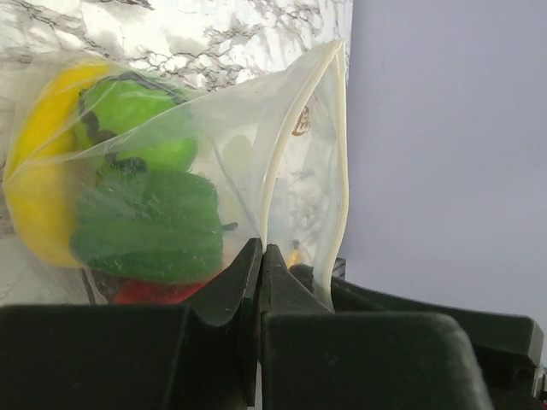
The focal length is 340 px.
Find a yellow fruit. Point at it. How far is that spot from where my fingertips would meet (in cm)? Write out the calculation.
Where the fingertips would meet: at (261, 251), depth ≈ 14.9 cm
Yellow fruit: at (38, 196), depth ≈ 21.2 cm
Forward = object depth − fingertip depth = 21.2 − 14.9 = 6.3 cm
Right of the fingertips ≈ -14.5 cm
Down from the fingertips ≈ -2.7 cm
Total distance = √(forward² + right² + down²) = √(6.3² + (-14.5)² + (-2.7)²) = 16.0 cm
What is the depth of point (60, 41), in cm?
27.1
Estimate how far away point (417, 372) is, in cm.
3.0
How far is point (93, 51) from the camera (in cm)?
29.3
